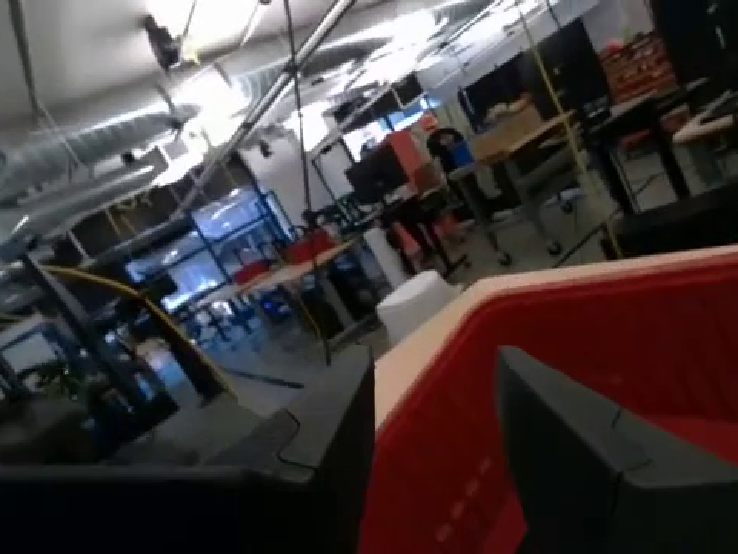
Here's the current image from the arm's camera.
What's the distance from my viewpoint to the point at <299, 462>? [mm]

Approximately 59 mm.

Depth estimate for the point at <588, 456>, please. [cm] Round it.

That's 6 cm.

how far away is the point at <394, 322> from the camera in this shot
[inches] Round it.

About 108 in from the camera.

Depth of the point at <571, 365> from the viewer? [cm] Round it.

I'd say 57 cm.

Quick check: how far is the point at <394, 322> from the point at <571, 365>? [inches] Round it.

About 86 in apart.

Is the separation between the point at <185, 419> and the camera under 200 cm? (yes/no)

yes

